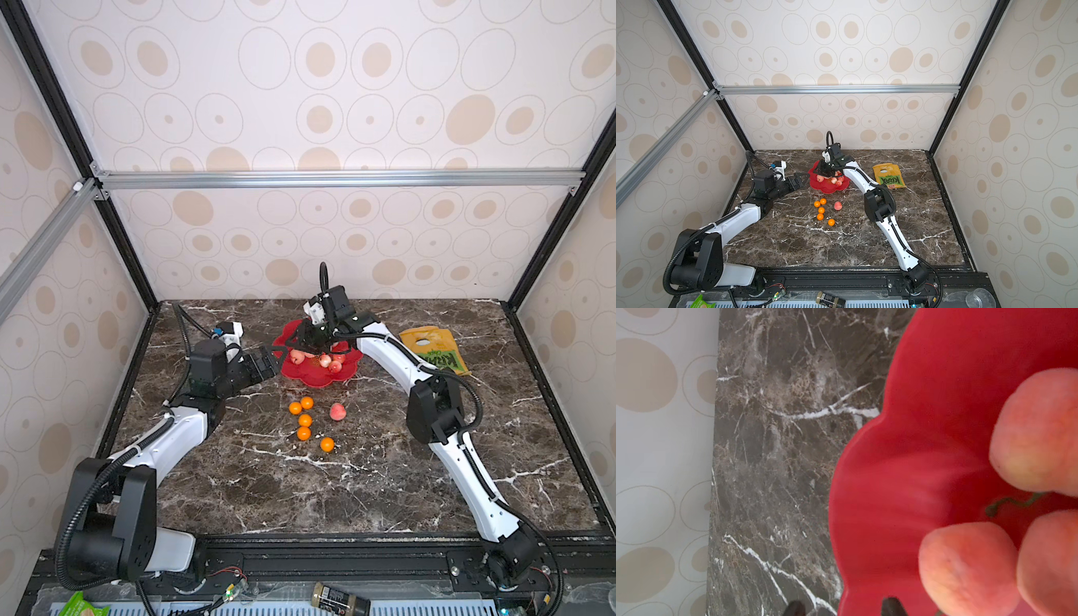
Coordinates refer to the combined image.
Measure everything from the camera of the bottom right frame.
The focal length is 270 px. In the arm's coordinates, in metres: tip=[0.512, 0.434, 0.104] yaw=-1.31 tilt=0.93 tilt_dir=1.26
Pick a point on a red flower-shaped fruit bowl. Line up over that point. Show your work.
Red flower-shaped fruit bowl: at (938, 346)
Where the gripper would land: (914, 579)
Offset right in the image ≈ 0.015 m
Offset up in the image ≈ 0.093 m
Image right, in the arm's axes = (cos(yaw), sin(yaw)) = (cos(-1.31), sin(-1.31)) = (0.258, -0.966)
Image up, in the arm's axes = (-sin(yaw), cos(yaw)) = (0.966, 0.258)
Move = offset right × image right + offset up × image up = 0.015 × (0.258, -0.966) + 0.093 × (0.966, 0.258) = (0.094, 0.010) m
Target = tip + move = (0.512, 0.434) + (0.094, 0.010) = (0.606, 0.444) m
Distance to move = √(0.094² + 0.010²) = 0.095 m
Lined up to begin with (within 0.02 m)? 0.095 ≥ 0.02, so no
